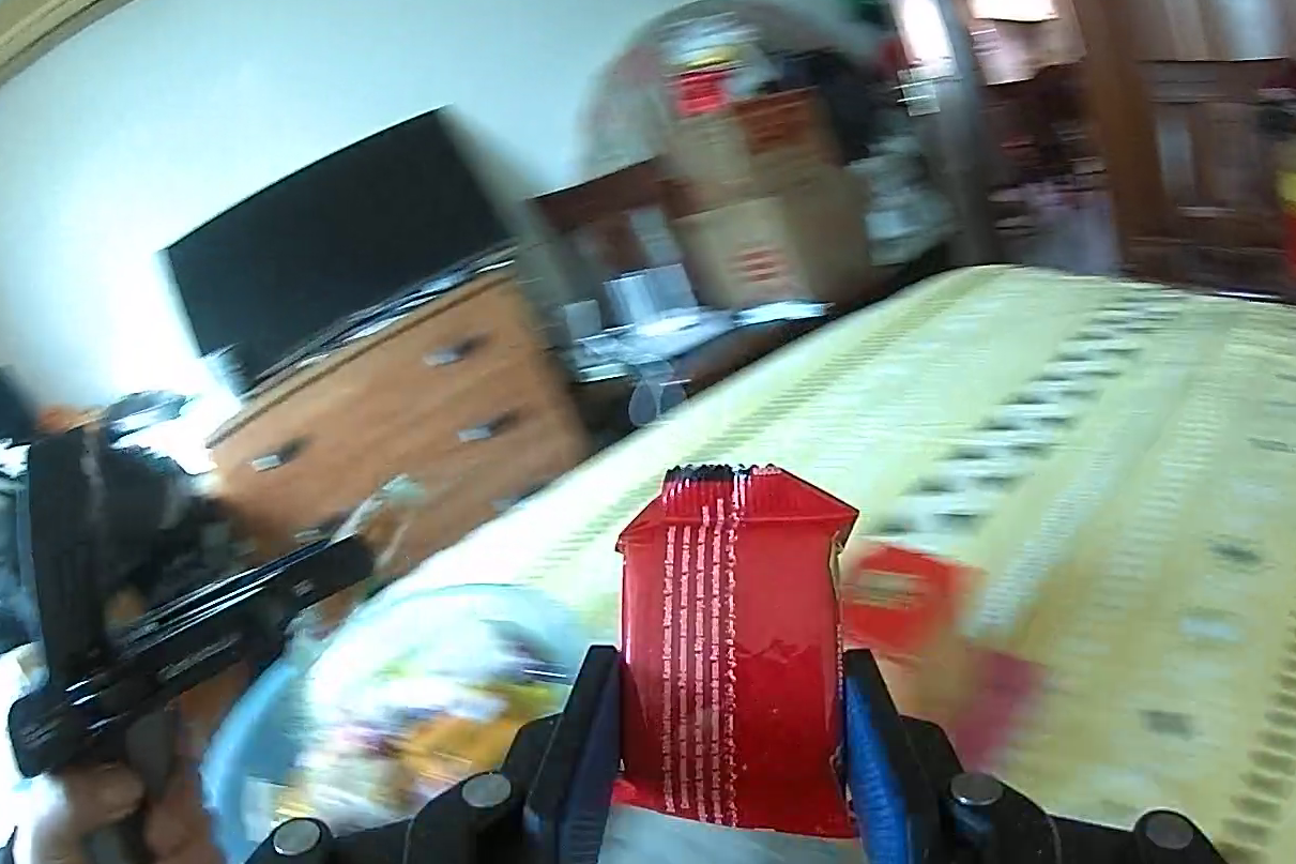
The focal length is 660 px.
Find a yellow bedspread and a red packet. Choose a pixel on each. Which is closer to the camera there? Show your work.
Yellow bedspread: pixel (1289, 557), depth ~ 42.5 cm
Red packet: pixel (730, 596), depth ~ 11.1 cm
Compare the depths: 11.1 < 42.5
Answer: red packet
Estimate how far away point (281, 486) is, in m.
1.104
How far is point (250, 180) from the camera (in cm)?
117.1
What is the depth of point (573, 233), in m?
1.672
